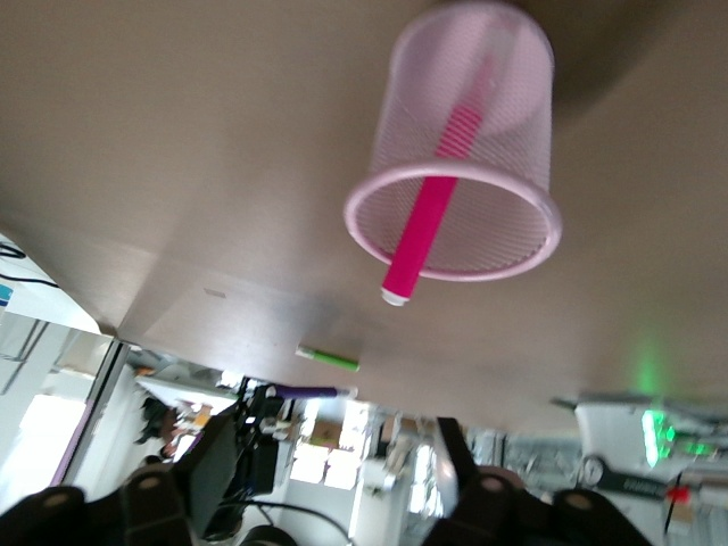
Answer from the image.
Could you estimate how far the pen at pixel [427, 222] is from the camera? Depth: 20.1 centimeters.
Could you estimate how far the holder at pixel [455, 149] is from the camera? Depth: 16.4 centimeters.
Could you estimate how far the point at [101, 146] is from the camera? Depth: 34.6 centimeters.
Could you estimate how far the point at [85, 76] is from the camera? Depth: 27.8 centimeters.
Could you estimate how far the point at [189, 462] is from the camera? Depth: 12.1 centimeters.
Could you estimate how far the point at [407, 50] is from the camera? Depth: 19.4 centimeters.
